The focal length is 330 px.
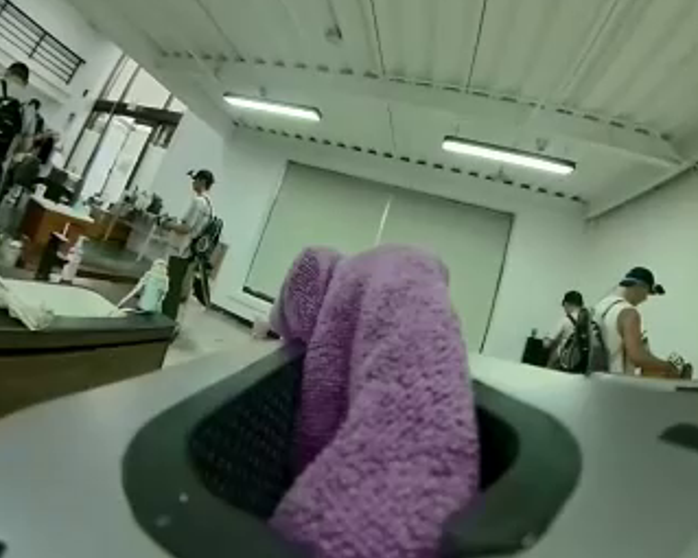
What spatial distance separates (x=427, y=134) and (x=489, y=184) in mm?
1408

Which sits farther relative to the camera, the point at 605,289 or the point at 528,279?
the point at 528,279

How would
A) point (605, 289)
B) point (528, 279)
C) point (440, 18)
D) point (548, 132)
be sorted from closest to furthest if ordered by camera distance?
point (440, 18), point (548, 132), point (605, 289), point (528, 279)

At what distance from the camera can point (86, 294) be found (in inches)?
46.13

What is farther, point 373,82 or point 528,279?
point 528,279

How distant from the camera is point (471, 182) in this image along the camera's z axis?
14.145 ft

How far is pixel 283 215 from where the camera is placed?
4897 mm

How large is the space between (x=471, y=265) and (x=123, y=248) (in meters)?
5.24

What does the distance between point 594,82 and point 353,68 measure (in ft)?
6.47

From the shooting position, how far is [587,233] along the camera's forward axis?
406.2cm

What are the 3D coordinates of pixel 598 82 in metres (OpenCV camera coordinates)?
(1.827, -1.265, 1.758)

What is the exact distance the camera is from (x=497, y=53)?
1822mm

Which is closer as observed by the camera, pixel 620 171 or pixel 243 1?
pixel 243 1

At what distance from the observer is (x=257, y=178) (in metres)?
4.86

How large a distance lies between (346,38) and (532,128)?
170.3 cm

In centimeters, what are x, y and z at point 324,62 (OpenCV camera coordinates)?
(-20.6, -190.7, 249.9)

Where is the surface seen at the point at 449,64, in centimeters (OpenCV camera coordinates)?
(80.2, -158.1, 209.7)

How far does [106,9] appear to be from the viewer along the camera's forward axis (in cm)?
207.8

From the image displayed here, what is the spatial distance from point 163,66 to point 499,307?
17.229 feet

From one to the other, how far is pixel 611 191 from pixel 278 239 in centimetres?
449.7

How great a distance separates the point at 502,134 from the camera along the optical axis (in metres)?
2.93

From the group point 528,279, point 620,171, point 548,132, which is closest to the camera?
point 548,132

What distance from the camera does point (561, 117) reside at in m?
2.26
